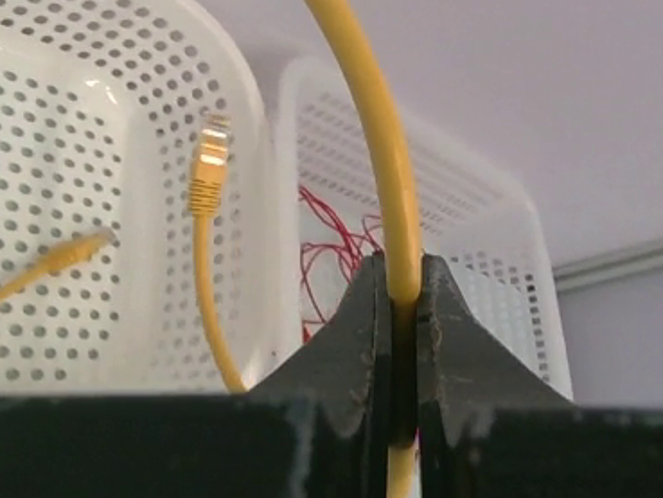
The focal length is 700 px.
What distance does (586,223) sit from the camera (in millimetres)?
745

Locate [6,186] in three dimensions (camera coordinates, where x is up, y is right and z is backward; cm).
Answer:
(3.3, -16.6, -37.9)

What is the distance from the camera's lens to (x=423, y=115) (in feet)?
1.726

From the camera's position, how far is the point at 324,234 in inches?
22.01

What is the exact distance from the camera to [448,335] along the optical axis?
9.9 cm

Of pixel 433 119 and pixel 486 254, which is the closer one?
pixel 433 119

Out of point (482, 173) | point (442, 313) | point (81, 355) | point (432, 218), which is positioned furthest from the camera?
point (432, 218)

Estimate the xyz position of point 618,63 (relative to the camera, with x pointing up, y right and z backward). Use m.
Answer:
(0.129, 0.201, -0.462)

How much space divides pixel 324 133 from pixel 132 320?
183mm

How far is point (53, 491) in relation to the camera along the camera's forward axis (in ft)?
0.113

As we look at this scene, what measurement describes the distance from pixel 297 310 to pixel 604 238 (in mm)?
532

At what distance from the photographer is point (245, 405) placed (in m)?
0.036

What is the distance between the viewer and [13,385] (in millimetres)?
358

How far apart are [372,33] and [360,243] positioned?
0.207 m

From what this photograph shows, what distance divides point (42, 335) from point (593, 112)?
1.336 ft

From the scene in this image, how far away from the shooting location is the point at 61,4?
0.378 meters

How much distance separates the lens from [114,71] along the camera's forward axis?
1.405 feet

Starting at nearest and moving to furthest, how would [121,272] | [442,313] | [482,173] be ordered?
[442,313] → [121,272] → [482,173]

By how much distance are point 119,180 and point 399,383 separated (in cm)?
36.3

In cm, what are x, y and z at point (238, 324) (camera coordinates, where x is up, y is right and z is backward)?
(-3.9, -4.8, -38.2)

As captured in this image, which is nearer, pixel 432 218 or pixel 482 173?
pixel 482 173

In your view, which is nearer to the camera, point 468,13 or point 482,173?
point 468,13

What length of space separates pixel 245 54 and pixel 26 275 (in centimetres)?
18.6
